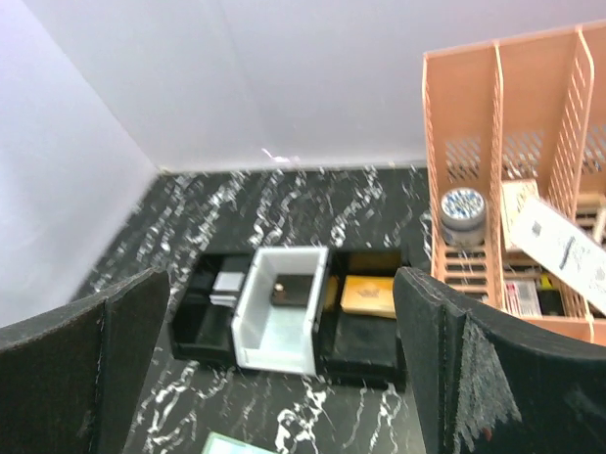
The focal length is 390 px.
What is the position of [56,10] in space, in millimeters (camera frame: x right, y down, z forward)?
(-492, -432, 759)

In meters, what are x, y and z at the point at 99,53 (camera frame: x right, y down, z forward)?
(-0.434, -0.370, 0.813)

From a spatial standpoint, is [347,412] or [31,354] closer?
[31,354]

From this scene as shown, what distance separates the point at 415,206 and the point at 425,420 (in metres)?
0.603

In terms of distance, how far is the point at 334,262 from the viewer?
0.581 m

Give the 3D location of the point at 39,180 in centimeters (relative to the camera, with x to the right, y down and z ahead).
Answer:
(-55.0, -9.7, 79.3)

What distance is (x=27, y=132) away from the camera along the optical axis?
0.770m

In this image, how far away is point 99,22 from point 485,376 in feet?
3.014

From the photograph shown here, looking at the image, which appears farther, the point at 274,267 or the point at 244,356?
the point at 274,267

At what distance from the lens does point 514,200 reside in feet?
1.805

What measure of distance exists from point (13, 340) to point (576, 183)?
1.707ft

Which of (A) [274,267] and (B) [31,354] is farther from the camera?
(A) [274,267]

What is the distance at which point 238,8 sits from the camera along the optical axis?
65.2cm

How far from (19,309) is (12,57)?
499 mm

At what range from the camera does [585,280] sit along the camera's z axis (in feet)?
1.376

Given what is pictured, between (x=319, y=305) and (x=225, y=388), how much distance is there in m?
0.201

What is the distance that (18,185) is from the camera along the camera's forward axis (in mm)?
758

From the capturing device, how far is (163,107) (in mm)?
882

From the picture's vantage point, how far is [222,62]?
2.443ft

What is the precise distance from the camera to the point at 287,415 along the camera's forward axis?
0.524 m

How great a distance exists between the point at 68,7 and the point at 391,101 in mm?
655

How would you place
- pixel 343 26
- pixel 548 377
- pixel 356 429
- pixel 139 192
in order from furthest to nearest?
pixel 139 192 > pixel 343 26 > pixel 356 429 > pixel 548 377

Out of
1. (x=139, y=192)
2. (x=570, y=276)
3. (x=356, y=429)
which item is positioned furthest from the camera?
(x=139, y=192)
